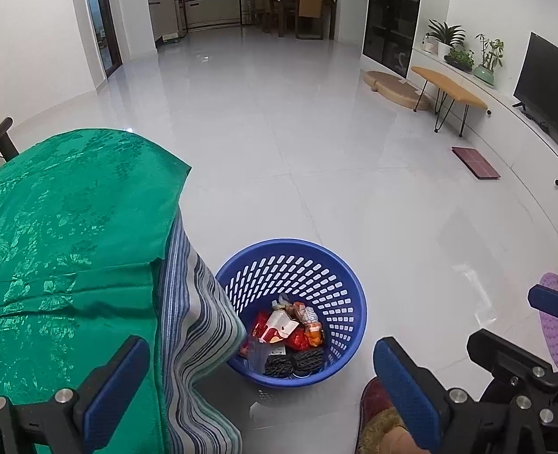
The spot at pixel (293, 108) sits 139.1 cm from the camera.
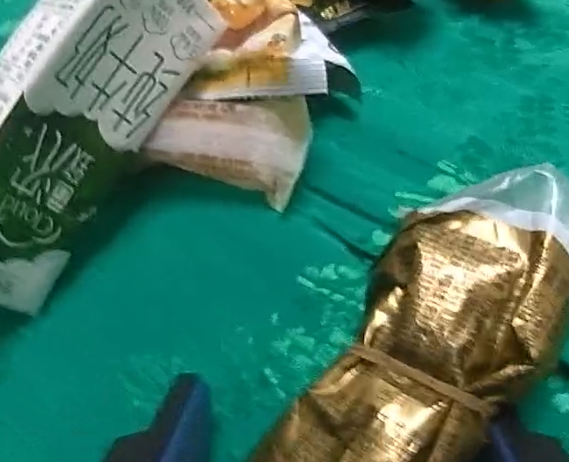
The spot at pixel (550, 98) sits 18.7 cm from the camera.
